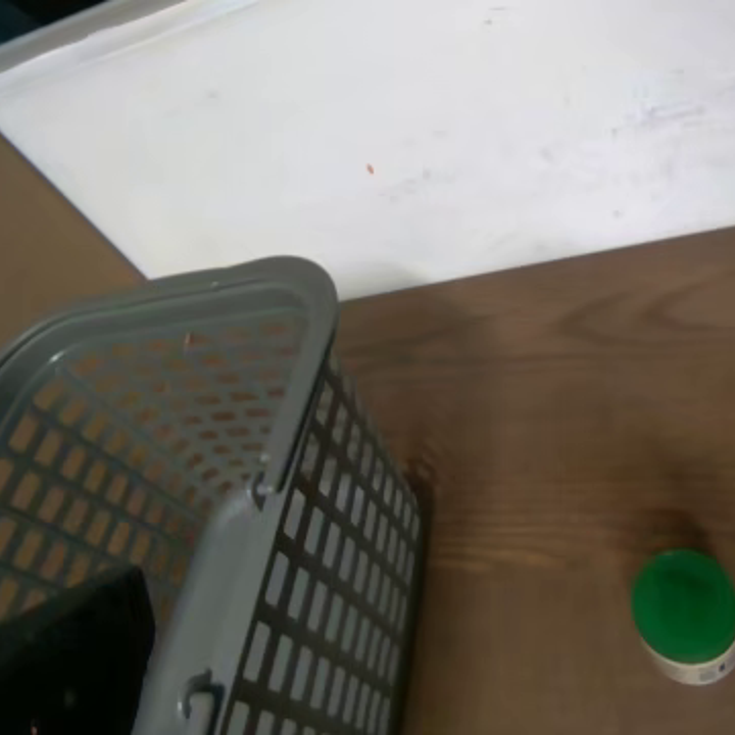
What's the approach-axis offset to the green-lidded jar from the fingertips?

24.1 cm.

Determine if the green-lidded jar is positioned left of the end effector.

No.

